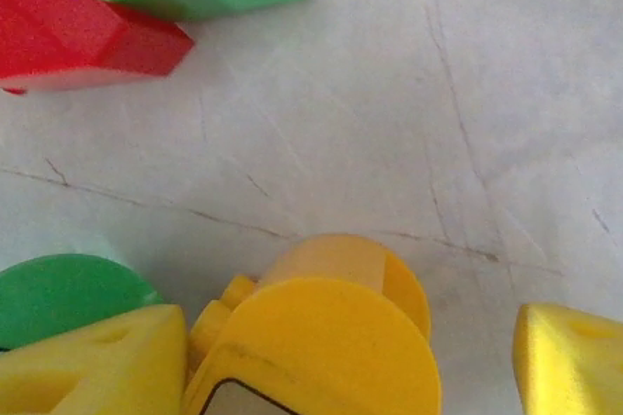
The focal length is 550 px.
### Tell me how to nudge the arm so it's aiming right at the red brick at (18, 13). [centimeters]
5.5 cm to the left, then 4.9 cm up

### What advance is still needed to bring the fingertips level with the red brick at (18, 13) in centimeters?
2.2 cm

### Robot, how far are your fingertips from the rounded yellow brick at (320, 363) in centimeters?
1.0 cm

